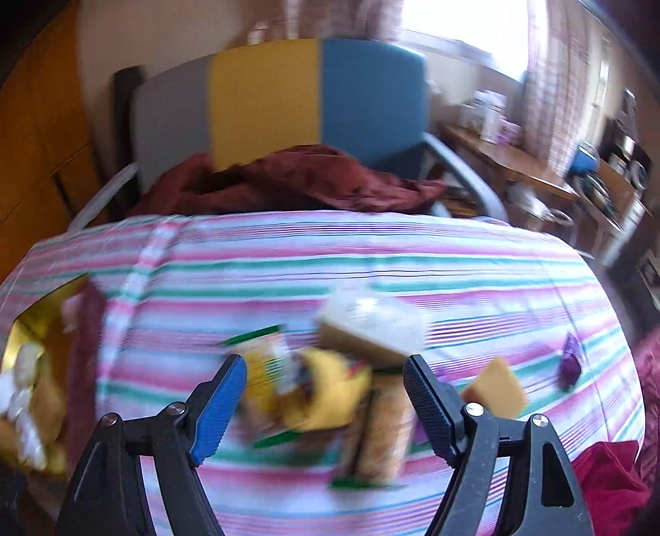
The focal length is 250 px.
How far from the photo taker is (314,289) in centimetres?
29.3

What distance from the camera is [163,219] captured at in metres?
0.386

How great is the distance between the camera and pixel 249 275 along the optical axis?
0.995 feet

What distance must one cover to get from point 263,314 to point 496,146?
1134 mm

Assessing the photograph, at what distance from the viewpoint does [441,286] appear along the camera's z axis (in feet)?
0.981

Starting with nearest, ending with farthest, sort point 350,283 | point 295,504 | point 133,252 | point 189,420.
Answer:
point 189,420
point 295,504
point 350,283
point 133,252

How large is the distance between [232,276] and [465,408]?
0.290 meters

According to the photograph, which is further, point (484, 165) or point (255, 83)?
point (484, 165)

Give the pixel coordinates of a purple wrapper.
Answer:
[571, 363]

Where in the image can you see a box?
(371, 326)

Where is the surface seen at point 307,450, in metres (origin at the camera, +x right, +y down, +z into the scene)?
(-0.014, 0.136, 0.179)

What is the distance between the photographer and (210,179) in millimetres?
484

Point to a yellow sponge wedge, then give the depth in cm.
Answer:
[495, 390], 17.6 cm

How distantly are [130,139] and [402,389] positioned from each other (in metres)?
1.246

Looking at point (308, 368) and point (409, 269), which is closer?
point (308, 368)

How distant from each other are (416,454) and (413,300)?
0.171 meters

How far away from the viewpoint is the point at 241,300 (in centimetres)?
27.9

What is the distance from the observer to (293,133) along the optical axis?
2.380 ft

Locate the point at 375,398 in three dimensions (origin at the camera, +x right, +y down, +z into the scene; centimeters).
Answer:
(4.1, 9.0, 18.9)

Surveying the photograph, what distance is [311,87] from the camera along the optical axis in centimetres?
62.6
